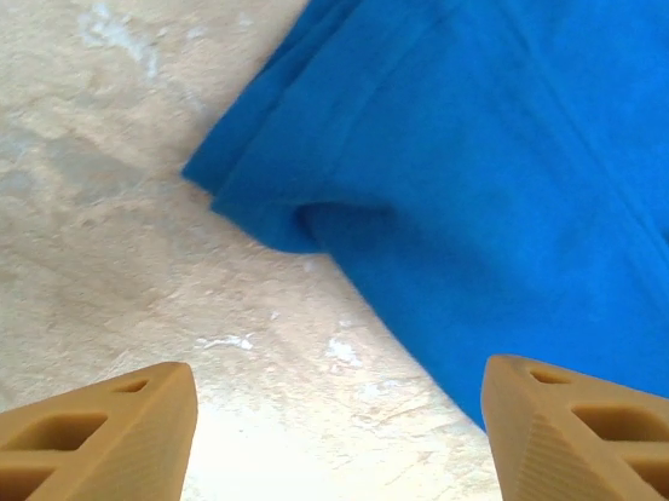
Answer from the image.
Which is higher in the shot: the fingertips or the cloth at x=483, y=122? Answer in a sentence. The cloth at x=483, y=122 is higher in the shot.
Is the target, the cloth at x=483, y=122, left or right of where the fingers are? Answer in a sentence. For alignment with the cloth, the direction of travel is right.
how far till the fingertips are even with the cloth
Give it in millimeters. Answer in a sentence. The fingertips would draw even with the cloth after a forward move of 70 millimetres.
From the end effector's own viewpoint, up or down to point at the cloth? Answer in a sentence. To be aimed dead at the cloth, I should move in my camera view up.
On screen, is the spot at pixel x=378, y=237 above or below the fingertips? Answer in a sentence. In the image, the spot at pixel x=378, y=237 is above the fingertips.
